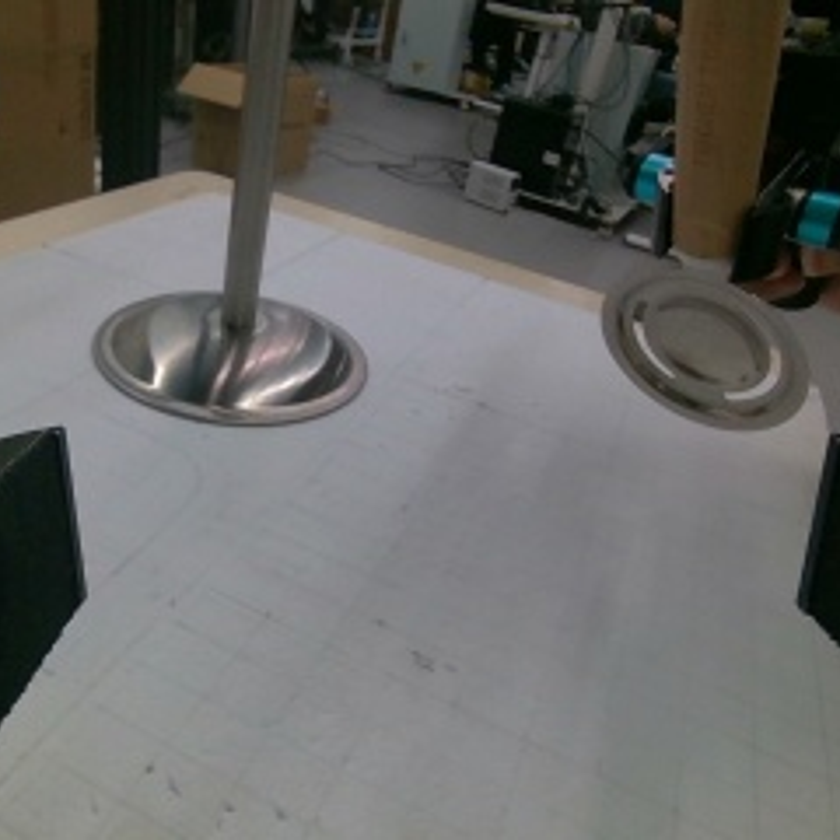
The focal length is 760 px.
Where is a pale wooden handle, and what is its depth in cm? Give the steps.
Position in the image: (715, 141)
Endpoints: (678, 120), (765, 132)
Size in pixels = √((765 - 678)² + (132 - 120)²) = 88 px
Actual size ≈ 2.1 cm
Distance = focal length · actual size / size in pixels = 760 · 2.1 / 88 = 18.1 cm
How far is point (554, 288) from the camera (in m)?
0.653
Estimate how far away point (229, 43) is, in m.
3.408
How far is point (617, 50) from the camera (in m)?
3.004
